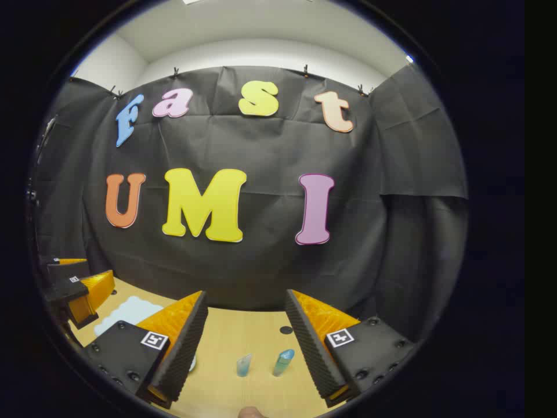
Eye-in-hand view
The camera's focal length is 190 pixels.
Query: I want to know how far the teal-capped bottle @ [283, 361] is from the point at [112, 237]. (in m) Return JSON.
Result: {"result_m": 1.086}
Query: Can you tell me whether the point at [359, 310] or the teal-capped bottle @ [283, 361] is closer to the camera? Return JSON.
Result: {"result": "teal-capped bottle @ [283, 361]"}
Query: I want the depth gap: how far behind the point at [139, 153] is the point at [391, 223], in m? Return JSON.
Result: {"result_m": 0.143}
